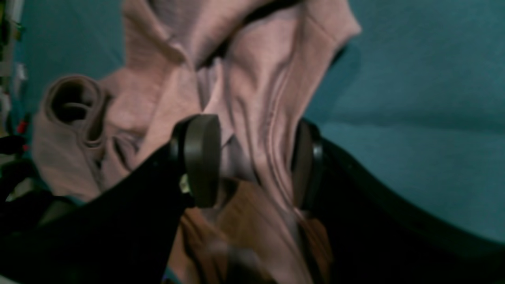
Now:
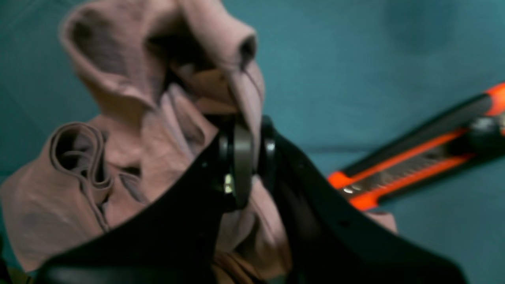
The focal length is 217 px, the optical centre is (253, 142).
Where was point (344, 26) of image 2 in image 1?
out of view
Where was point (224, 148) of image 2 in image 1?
on the gripper
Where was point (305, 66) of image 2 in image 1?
out of view
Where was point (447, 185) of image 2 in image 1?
out of view
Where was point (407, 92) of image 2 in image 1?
out of view
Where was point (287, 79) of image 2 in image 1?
out of view
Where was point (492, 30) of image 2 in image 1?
out of view
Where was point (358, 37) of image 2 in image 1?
out of view
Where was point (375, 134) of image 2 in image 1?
out of view
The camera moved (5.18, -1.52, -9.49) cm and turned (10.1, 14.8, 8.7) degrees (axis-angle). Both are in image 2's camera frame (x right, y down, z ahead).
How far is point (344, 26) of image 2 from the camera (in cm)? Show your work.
Match in image 1: out of view, so can't triangulate
Depth by eye ≈ 14.9 cm
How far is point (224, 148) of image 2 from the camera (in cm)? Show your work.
Match in image 1: it moves with the camera, so can't triangulate
Depth by eye ≈ 9.0 cm
